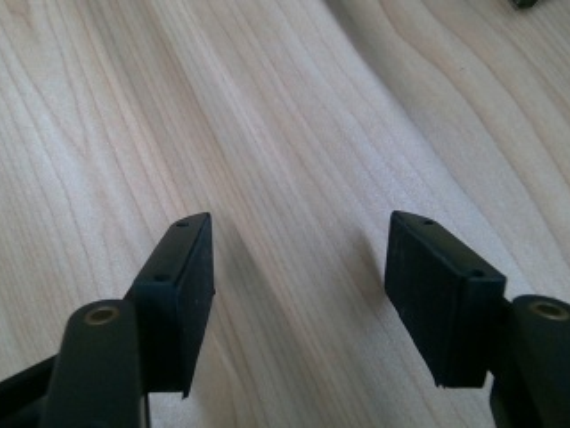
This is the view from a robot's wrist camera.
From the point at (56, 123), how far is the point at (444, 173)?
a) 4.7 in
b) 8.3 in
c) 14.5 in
a

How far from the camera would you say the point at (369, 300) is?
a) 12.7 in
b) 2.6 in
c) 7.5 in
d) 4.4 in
d

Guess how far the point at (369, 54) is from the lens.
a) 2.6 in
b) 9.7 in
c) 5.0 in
c

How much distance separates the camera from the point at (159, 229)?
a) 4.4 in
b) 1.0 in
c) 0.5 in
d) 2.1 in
a

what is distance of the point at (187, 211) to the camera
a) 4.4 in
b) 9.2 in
a

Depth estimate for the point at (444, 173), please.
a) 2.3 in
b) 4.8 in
b

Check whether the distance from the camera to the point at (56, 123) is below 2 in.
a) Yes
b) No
b

